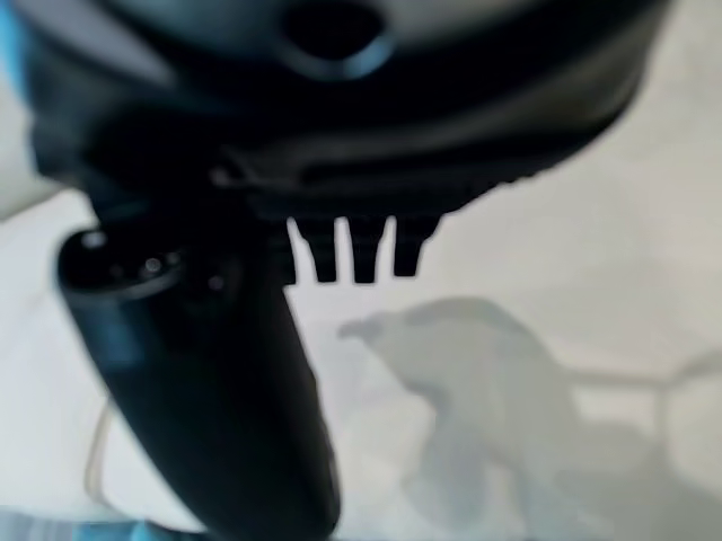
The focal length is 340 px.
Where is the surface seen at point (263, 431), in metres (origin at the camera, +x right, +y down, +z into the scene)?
(-0.024, 0.037, 0.085)

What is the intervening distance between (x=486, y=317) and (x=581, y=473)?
3.69 inches

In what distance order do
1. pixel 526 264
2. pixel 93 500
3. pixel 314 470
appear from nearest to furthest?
1. pixel 314 470
2. pixel 526 264
3. pixel 93 500

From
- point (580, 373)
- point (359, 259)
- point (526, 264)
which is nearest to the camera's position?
point (359, 259)

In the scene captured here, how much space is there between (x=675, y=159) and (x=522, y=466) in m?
0.206

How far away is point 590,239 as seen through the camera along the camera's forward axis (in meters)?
0.212

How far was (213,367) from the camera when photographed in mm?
72

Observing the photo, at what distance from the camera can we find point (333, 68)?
0.047 meters

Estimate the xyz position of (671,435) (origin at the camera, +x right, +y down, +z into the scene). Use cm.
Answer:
(14.9, 7.4, 16.2)

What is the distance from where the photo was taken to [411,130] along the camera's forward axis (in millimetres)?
54

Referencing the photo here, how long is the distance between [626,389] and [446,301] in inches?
4.23

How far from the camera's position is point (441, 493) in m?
0.196

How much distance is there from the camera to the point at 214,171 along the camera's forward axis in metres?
0.061

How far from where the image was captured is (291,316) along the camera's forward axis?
0.092m

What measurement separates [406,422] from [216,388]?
0.552 ft

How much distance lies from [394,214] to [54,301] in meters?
0.618

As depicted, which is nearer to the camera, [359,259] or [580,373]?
[359,259]

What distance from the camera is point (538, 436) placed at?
0.184 metres

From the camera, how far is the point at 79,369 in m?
0.402

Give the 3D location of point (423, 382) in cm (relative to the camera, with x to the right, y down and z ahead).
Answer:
(4.1, 6.6, 22.2)

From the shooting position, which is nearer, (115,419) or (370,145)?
(370,145)

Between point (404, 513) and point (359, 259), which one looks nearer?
point (359, 259)

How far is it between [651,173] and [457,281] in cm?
13.4
